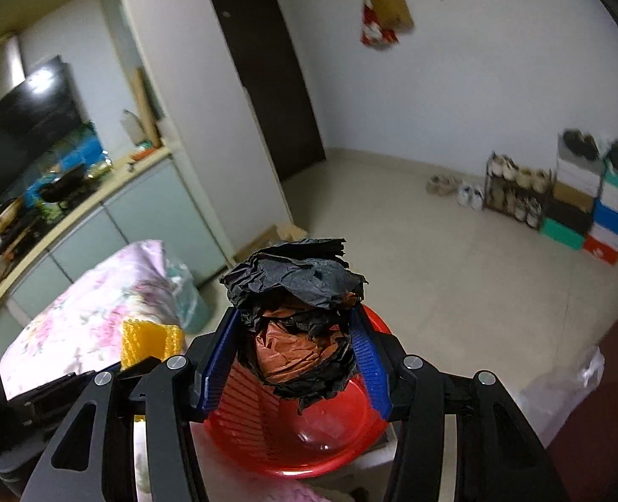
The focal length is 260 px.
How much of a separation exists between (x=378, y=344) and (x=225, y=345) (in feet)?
0.180

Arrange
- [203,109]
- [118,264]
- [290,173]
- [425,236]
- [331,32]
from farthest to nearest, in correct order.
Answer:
[290,173] → [331,32] → [425,236] → [203,109] → [118,264]

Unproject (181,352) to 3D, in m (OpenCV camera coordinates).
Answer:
(-0.094, 0.076, 0.167)

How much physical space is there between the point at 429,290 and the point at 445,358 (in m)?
0.322

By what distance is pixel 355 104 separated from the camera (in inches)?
70.94

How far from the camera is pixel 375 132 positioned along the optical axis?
1.864m

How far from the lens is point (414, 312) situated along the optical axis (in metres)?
0.964

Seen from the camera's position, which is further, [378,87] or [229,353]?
[378,87]

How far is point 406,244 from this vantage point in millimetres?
1265

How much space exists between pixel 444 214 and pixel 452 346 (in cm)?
82.6

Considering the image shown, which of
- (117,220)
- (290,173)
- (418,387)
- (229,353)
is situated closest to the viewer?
(418,387)

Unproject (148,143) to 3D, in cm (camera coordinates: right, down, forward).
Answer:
(-81.5, -55.2, 107.2)

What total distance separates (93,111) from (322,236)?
5.364 ft

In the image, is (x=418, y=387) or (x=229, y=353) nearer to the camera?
(x=418, y=387)

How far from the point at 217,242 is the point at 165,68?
91.6 cm

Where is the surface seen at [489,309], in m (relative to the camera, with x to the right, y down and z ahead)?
(0.735, 0.235, 0.852)

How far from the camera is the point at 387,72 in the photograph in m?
1.415

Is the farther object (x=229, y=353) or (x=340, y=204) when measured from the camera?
(x=340, y=204)

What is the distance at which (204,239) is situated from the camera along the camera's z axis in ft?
4.217

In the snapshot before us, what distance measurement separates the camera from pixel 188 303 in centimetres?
106.0

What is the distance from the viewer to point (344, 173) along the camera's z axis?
6.642 ft

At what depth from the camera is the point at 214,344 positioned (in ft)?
0.272

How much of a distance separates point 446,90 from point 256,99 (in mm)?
1378
